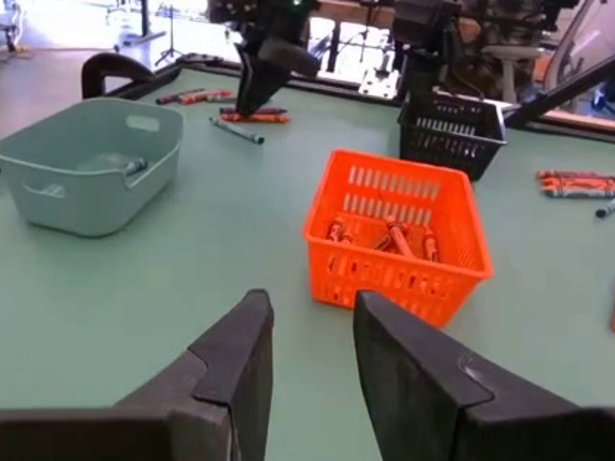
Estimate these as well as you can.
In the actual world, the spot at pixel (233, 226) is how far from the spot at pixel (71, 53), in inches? Approximately 153.0 inches
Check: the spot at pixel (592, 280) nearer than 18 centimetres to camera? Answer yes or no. No
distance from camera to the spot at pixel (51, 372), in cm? Approximately 26.5 centimetres
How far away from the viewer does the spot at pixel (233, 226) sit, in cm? Approximately 41.4 centimetres
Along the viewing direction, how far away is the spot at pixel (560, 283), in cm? Approximately 41.2 centimetres
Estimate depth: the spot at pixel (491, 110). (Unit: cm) Approximately 60.5 centimetres
